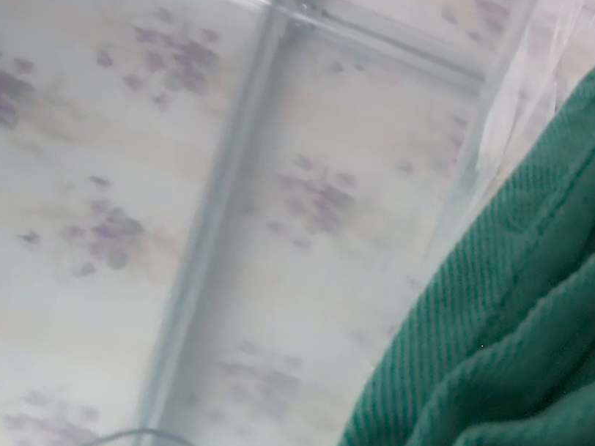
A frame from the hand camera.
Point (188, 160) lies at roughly 68.9 cm from the camera.
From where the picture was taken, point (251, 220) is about 66.8 cm away.
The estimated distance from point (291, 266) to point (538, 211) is 56.7 cm.
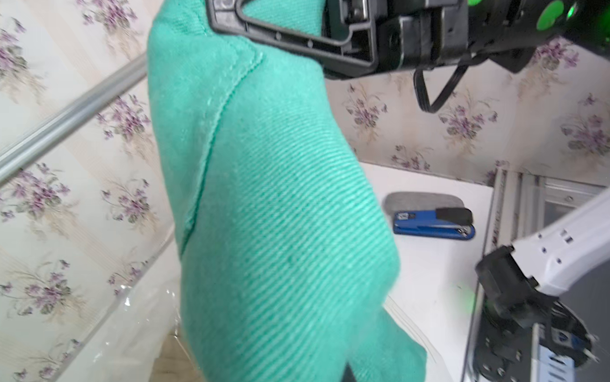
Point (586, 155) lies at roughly 60.9 cm from the camera.
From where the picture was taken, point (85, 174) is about 62.6 cm away.
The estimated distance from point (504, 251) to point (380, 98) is 42.4 cm.
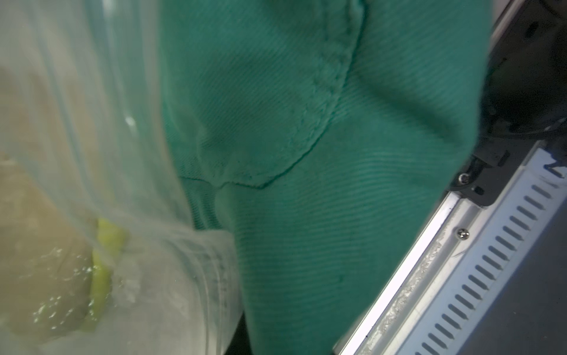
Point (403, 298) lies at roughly 20.2 cm from the camera.
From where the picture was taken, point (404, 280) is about 20.3 cm away.
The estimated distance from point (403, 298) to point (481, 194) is 12.1 cm.
